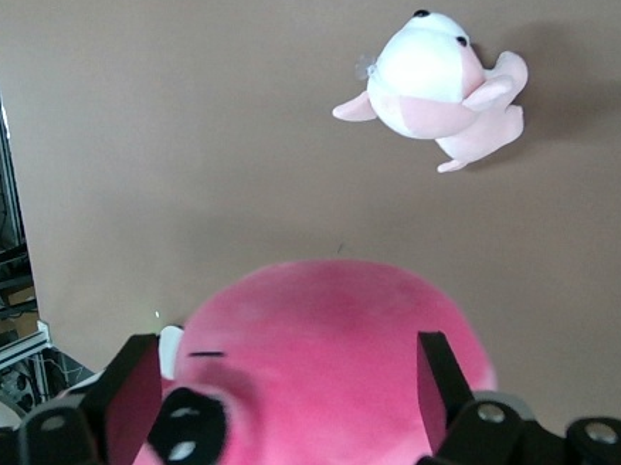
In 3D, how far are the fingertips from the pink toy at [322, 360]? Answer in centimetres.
1.6 centimeters
